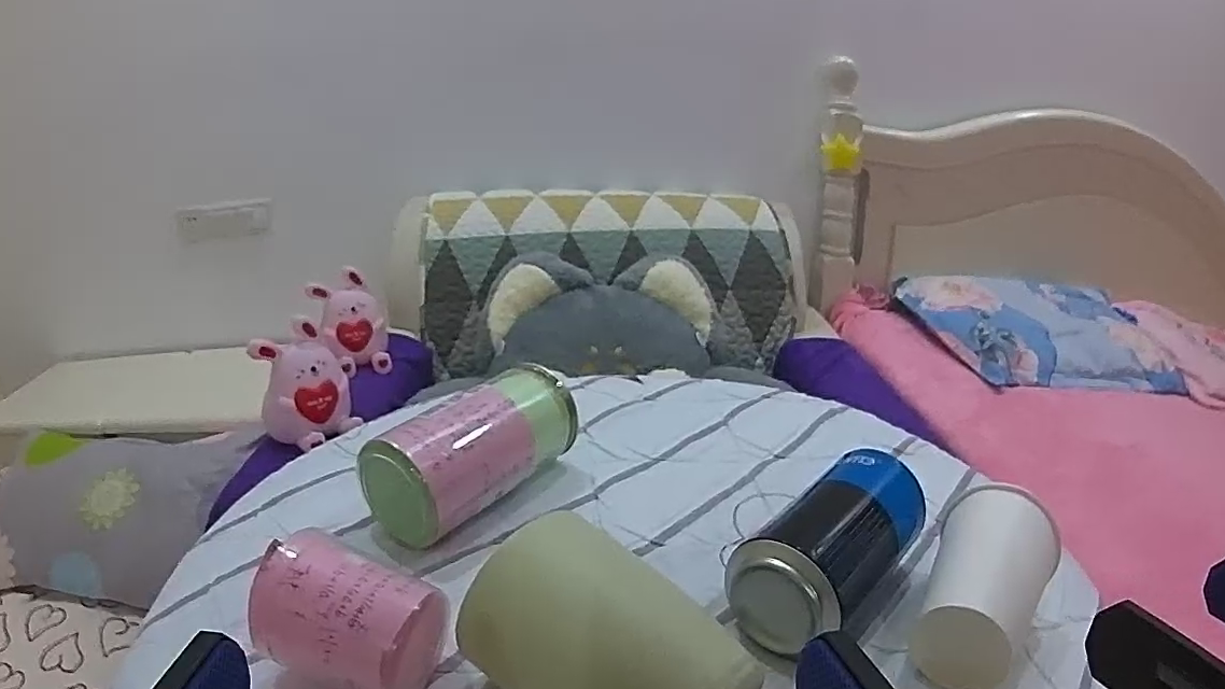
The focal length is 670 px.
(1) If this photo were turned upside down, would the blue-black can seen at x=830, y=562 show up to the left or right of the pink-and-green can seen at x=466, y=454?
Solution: left
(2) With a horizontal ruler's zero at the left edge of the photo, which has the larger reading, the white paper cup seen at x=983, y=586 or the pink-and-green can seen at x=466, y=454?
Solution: the white paper cup
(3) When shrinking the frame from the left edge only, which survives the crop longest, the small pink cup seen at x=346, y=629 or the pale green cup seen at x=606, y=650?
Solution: the pale green cup
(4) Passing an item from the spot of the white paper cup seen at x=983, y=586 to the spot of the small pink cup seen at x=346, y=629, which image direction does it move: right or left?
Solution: left
